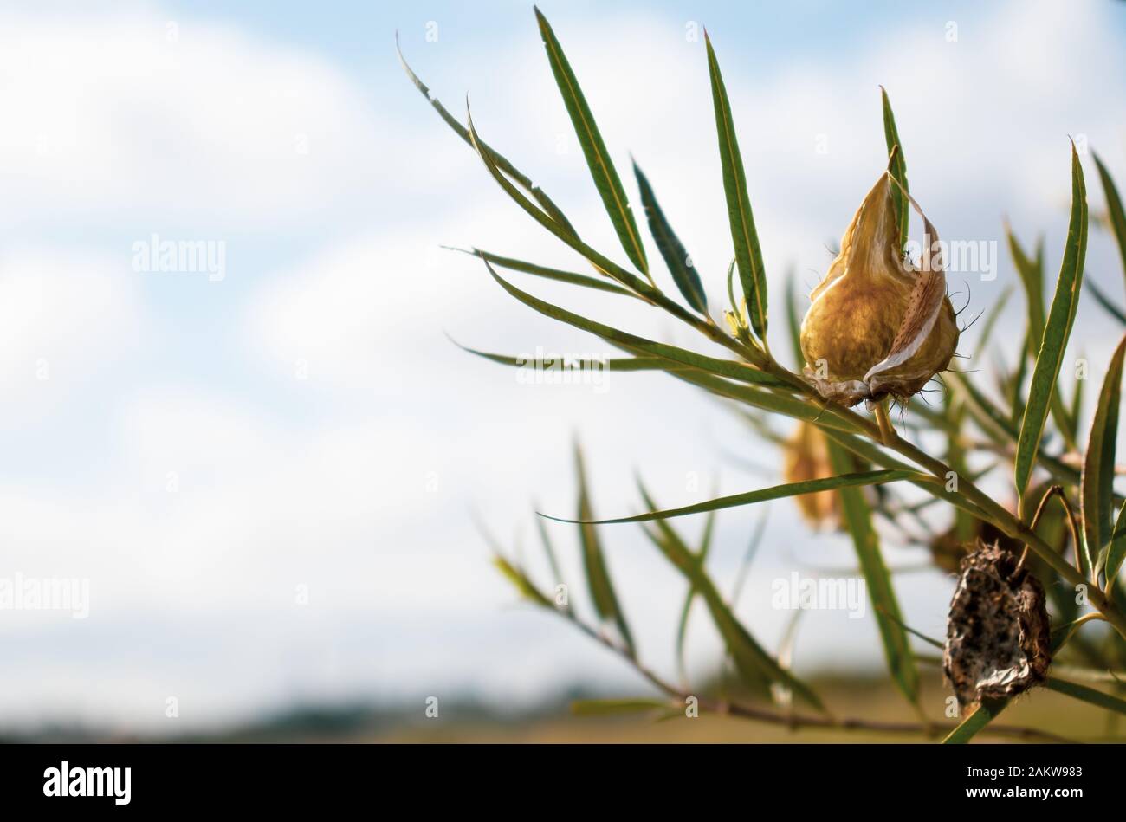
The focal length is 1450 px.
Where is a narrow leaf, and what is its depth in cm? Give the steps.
Location: (765, 495)
Edges: (541, 514), (916, 474)
Size in the image = sqrt((916 - 541)^2 + (514 - 474)^2) = 377 px
Real size: about 9.4 cm
Depth = focal length * real size / size in the image = 1450 * 9.4 / 377 = 36.2 cm
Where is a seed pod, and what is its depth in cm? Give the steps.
Location: (877, 312)
Edges: (866, 398), (896, 184)
Size in the image = sqrt((896 - 866)^2 + (398 - 184)^2) = 216 px
Real size: about 5.2 cm
Depth = focal length * real size / size in the image = 1450 * 5.2 / 216 = 34.9 cm
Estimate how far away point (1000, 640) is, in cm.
39.7
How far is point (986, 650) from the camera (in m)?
0.40
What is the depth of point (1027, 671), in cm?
38.9
